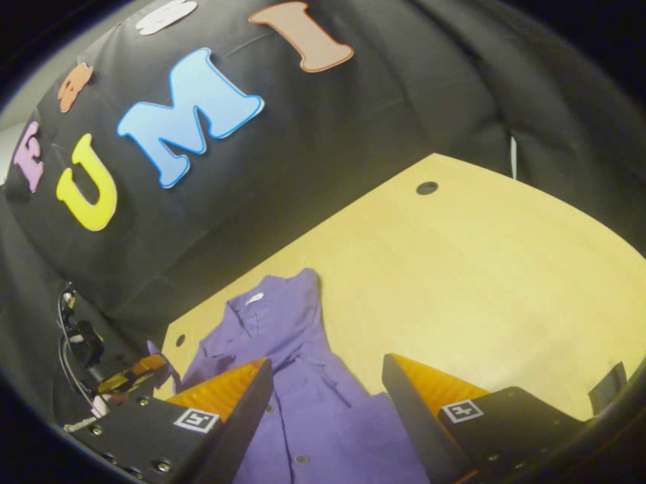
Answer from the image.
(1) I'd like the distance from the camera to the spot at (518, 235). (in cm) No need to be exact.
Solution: Approximately 28 cm.
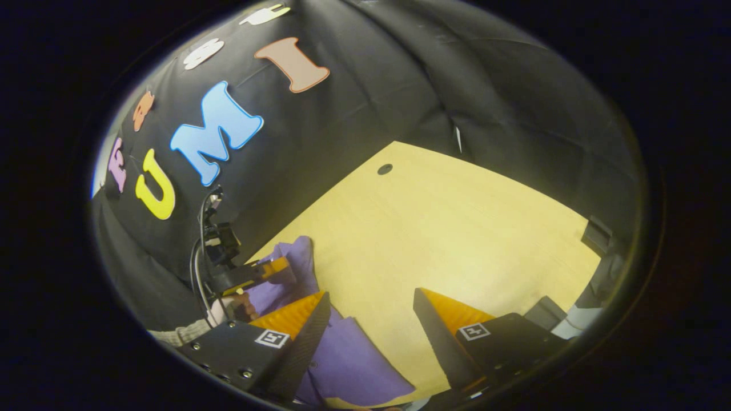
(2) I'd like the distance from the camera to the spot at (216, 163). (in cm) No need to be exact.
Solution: Approximately 47 cm.
